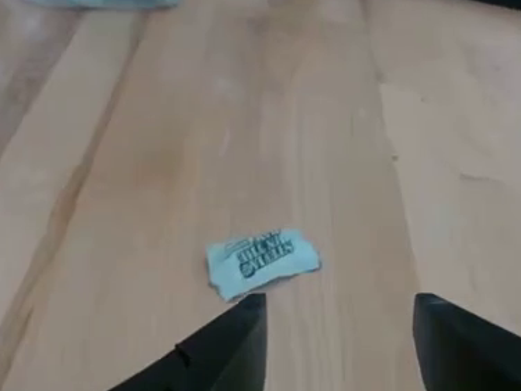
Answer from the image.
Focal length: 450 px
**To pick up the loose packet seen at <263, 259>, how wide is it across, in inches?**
1.0 in or so.

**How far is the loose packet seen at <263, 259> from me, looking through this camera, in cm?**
22.6 cm.

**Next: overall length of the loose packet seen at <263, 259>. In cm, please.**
Maybe 5.5 cm.

